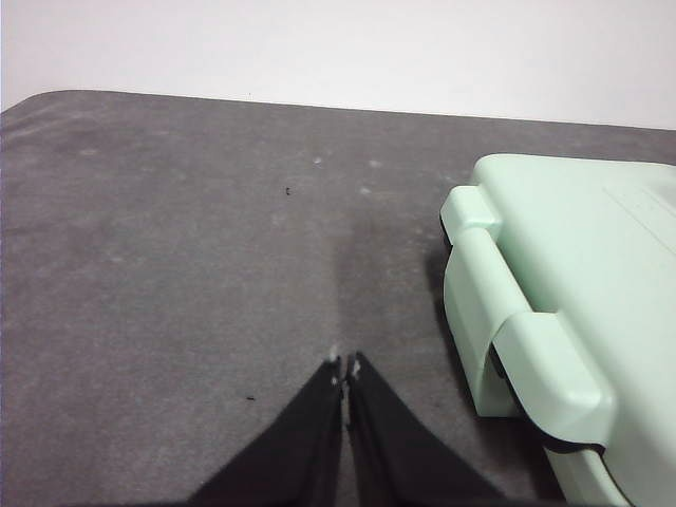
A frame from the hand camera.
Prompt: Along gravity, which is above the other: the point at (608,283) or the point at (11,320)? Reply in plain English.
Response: The one that's higher is the point at (608,283).

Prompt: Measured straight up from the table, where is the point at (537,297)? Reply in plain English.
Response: Measured up from the table, the point at (537,297) is at 7.1 cm.

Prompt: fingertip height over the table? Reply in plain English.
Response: The tool tip's height over the table is 11.6 cm.

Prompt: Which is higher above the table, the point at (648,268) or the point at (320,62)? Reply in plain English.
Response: The one that's higher is the point at (648,268).

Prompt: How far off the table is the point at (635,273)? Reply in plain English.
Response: Measured up from the table, the point at (635,273) is at 8.8 cm.

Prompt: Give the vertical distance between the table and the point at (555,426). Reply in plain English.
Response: The point at (555,426) is 6.1 cm above the table.

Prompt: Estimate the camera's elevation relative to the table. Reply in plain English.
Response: The lens's height over the table is 20.9 cm.

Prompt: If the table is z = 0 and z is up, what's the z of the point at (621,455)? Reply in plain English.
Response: Relative to the table, the height of the point at (621,455) is 6.4 cm.

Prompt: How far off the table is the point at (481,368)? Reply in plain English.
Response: The point at (481,368) is 3.6 cm above the table.

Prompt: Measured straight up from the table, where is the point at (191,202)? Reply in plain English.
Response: Relative to the table, the height of the point at (191,202) is 0.0 cm.

